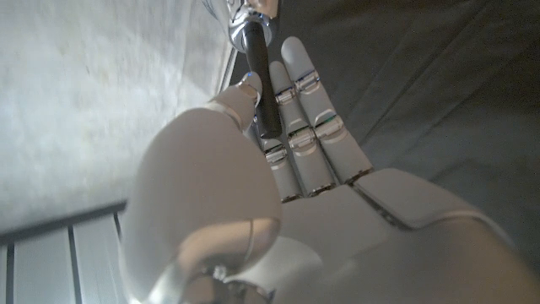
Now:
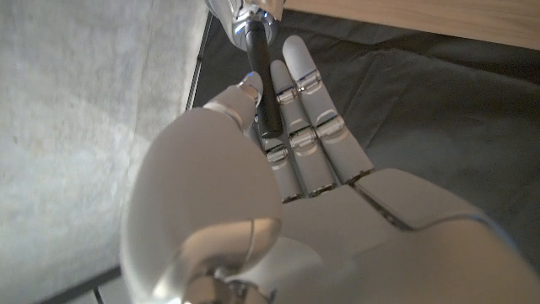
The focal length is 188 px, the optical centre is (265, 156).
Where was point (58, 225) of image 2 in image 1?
[123, 148]
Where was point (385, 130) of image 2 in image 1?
[463, 109]
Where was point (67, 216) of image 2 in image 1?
[128, 142]
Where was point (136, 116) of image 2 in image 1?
[183, 57]
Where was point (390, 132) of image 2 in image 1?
[470, 112]
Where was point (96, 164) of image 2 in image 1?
[150, 100]
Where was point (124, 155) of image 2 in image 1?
[172, 95]
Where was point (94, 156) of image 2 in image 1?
[148, 93]
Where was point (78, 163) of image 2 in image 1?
[135, 97]
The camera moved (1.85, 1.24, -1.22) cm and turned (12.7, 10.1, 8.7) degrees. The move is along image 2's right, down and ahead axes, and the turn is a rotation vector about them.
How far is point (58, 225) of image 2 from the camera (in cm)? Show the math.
In image 1: (123, 148)
Lens distortion: small, but non-square pixels can throw off triangulation
Estimated depth ≈ 86.7 cm
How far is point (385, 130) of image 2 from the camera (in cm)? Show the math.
In image 1: (463, 109)
Lens distortion: small
Without the rotation = (463, 109) rotated by (-12.7, -10.1, -8.7) degrees = (393, 133)
Disparity in x = 393 − 385 = 8 px, too small to triangulate
Estimated depth ≈ 52.1 cm
